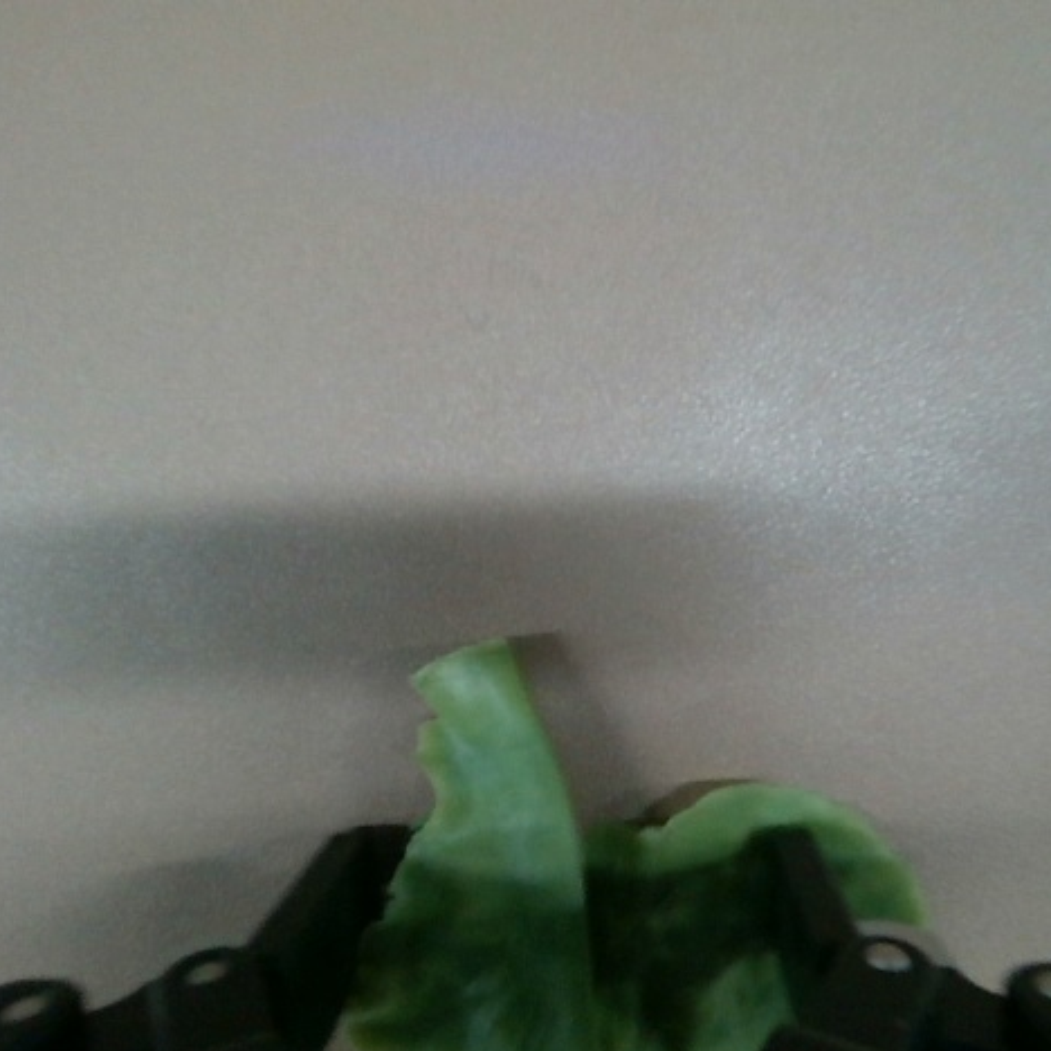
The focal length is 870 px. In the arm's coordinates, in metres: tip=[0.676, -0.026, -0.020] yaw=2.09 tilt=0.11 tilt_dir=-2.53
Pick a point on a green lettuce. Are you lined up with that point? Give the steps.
Green lettuce: pixel (542, 953)
Where the gripper would land: (572, 858)
Gap right in the image ≈ -0.002 m
Gap up in the image ≈ 0.001 m
Image right, in the arm's axes = (cos(yaw), sin(yaw)) = (cos(2.09), sin(2.09)) = (-0.496, 0.868)
Image up, in the arm's axes = (-sin(yaw), cos(yaw)) = (-0.868, -0.496)
Move = gap right · image right + gap up · image up = -0.002 · (-0.496, 0.868) + 0.001 · (-0.868, -0.496) = (0.000, -0.002) m
Target = tip + move = (0.676, -0.026) + (0.000, -0.002) = (0.676, -0.028) m
Length of the move = √(0.000² + (-0.002)²) = 0.002 m
Lined up (within 0.02 m)? 0.002 < 0.02, so yes
